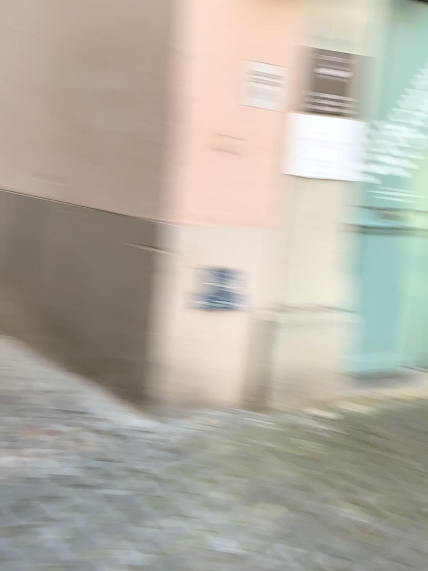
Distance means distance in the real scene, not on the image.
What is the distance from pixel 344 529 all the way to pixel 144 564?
0.69 m

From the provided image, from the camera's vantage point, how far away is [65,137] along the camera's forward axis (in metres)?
2.61

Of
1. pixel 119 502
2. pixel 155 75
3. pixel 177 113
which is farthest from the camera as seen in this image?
pixel 177 113

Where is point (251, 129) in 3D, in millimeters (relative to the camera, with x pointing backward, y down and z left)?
(-2593, -701, -168)

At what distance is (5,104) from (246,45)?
1.23 metres

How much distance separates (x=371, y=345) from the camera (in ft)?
10.0

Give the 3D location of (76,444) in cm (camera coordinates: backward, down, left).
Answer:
(-242, 66, 57)

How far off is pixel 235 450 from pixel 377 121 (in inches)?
69.6

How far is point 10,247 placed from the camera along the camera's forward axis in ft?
9.57

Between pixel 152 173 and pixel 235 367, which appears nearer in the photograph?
pixel 152 173

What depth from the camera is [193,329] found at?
9.17 feet

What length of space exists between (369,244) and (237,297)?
82 cm

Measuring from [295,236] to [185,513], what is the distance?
1.40m

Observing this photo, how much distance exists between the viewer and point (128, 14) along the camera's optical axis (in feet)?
7.65

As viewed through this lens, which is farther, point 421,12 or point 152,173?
point 421,12

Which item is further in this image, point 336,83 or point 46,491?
point 336,83

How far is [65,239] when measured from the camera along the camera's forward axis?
2.69m

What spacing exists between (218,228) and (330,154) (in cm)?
65

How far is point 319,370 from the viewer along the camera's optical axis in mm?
2891

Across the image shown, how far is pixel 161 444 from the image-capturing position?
247cm

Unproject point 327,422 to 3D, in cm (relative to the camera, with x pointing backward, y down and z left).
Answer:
(-279, 65, -54)

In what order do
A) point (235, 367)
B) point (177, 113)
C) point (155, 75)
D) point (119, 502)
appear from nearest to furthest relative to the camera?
1. point (119, 502)
2. point (155, 75)
3. point (177, 113)
4. point (235, 367)

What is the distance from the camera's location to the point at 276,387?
9.35 ft
